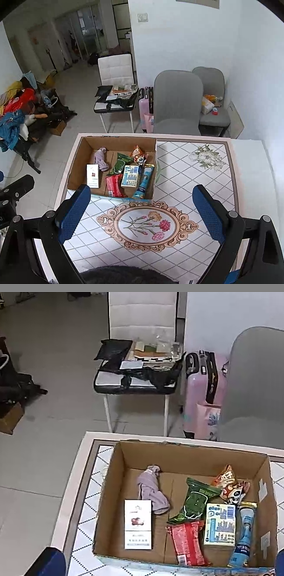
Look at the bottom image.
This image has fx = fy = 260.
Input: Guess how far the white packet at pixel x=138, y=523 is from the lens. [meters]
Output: It's 0.529 m away.
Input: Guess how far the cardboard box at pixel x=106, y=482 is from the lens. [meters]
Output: It's 0.500 m away.
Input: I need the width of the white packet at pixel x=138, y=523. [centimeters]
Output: 5.8 cm, roughly.
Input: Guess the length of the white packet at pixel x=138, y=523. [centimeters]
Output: It comes to about 10.5 cm.
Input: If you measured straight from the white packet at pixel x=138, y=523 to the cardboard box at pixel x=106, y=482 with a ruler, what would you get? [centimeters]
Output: They're about 10.8 cm apart.
